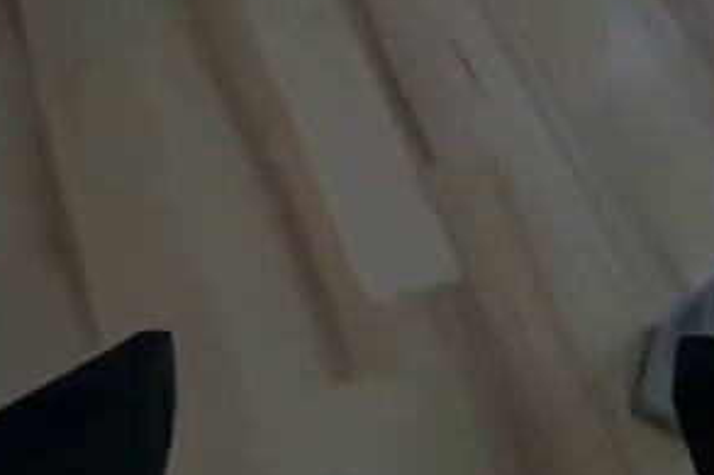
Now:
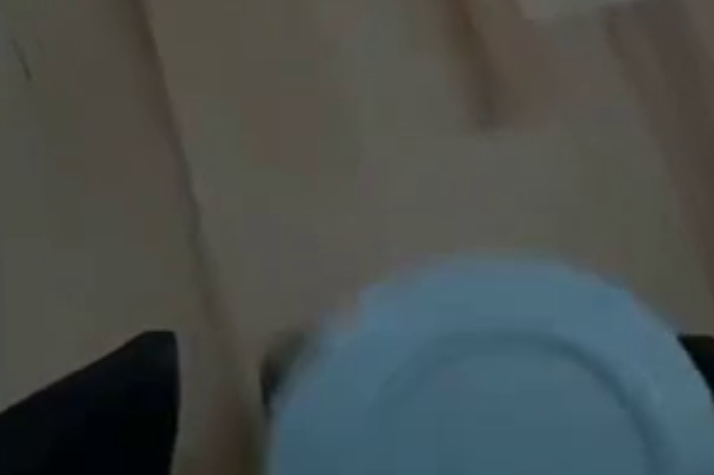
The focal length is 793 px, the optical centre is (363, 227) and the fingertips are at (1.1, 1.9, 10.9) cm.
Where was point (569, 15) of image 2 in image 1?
[398, 297]
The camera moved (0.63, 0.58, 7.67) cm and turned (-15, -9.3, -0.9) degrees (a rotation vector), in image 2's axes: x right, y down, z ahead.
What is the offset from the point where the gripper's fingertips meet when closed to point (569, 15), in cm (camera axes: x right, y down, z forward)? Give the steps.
Same point in image 1: (398, 297)
Lens distortion: small
Without the rotation = (398, 297) rotated by (15, 9.3, 0.9) degrees = (531, 88)
Disparity in y = 88 - 15 = 73 px
Pixels from centre = 88 - 227 = -139 px
Depth = (focal length * move down - pixels from centre * move ahead) / disparity = (793 * 0.58 - (-139) * 7.67) / 73 = (459.94 - (-1066.13)) / 73 = 1526.07 / 73 = 20.9 cm
Right of the camera = (x - centre x) * depth / focal length = (569 - 363) * 20.9 / 793 = 5.4 cm
Down from the camera = (y - centre y) * depth / focal length = (15 - 227) * 20.9 / 793 = -5.6 cm
From the fingertips = (right, down, depth) - fingertips = (5.4, -5.6, 20.9) - (1.1, 1.9, 10.9) = (4.3, -7.5, 10.0) cm
Between the fingers? no
